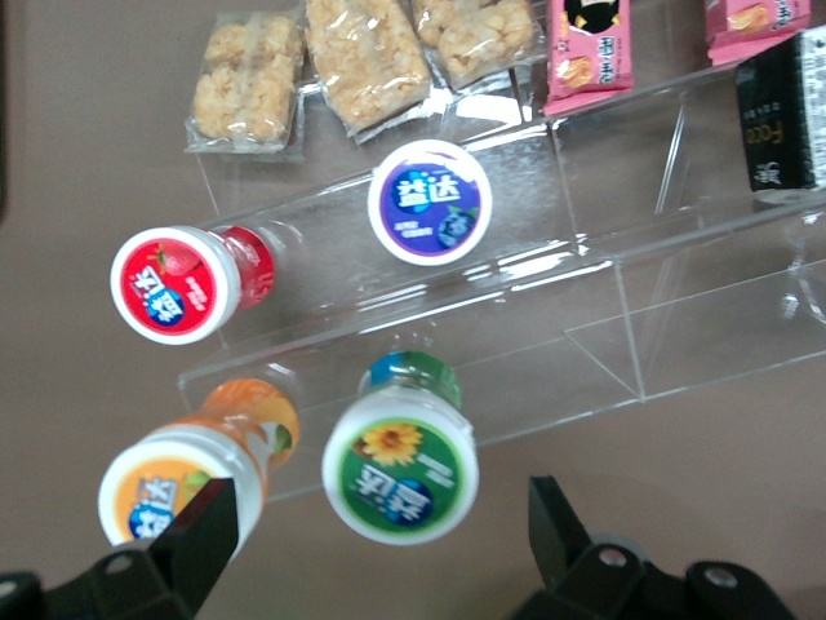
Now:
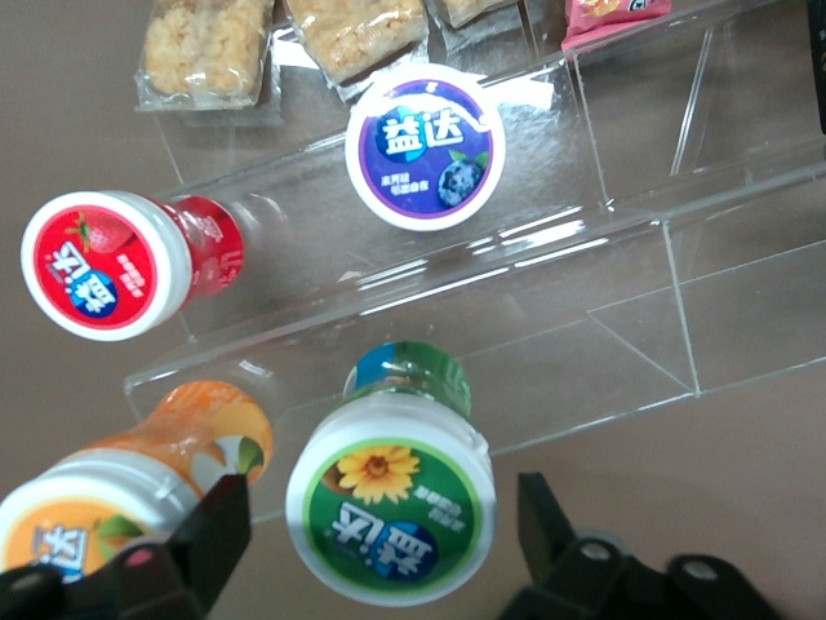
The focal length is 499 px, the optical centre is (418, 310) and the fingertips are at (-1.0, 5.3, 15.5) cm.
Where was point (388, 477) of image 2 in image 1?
[399, 446]
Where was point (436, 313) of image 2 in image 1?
[434, 329]
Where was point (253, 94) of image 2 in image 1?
[283, 140]
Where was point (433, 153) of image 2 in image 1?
[435, 206]
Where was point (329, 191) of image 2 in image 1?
[348, 225]
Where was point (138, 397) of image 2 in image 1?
[189, 390]
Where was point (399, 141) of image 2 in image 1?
[410, 197]
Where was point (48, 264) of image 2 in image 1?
[131, 282]
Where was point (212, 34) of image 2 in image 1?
[252, 90]
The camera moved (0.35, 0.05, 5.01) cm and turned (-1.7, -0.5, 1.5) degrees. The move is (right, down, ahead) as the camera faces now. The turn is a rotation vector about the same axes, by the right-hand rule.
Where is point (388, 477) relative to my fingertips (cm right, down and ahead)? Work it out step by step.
Same point in image 1: (399, 446)
Lens distortion: small
Corrected for the turn = (399, 446) rotated by (1.7, 0.5, -1.5) degrees = (407, 431)
Shift in y = 431 - 477 = -46 px
Pixels from centre = 431 - 310 = 121 px
Depth = (focal length · move down - pixels from centre · move ahead) / shift = (499 · 0.05 - 121 · 5.01) / (-46) = (24.95 - 606.21) / (-46) = -581.26 / (-46) = 12.6 cm
Right of the camera = (x - centre x) · depth / focal length = (388 - 418) · 12.6 / 499 = -0.8 cm
Down from the camera = (y - centre y) · depth / focal length = (477 - 310) · 12.6 / 499 = 4.2 cm
Offset = (right, down, depth) - fingertips = (-0.8, 4.2, 12.6) - (-1.0, 5.3, 15.5) = (0.2, -1.1, -2.9) cm
Would closing now pinch that exact spot? maybe
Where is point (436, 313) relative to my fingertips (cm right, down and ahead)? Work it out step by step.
Same point in image 1: (434, 329)
Lens distortion: small
Corrected for the turn = (434, 329) rotated by (1.7, 0.5, -1.5) degrees = (439, 314)
Shift in x = 439 - 436 = 3 px, too small to triangulate
Depth ≈ 20.2 cm
Right of the camera = (x - centre x) · depth / focal length = (436 - 418) · 20.2 / 499 = 0.7 cm
Down from the camera = (y - centre y) · depth / focal length = (313 - 310) · 20.2 / 499 = 0.1 cm
Offset = (right, down, depth) - fingertips = (0.7, 0.1, 20.2) - (-1.0, 5.3, 15.5) = (1.7, -5.2, 4.7) cm
Would closing now pinch that exact spot? no
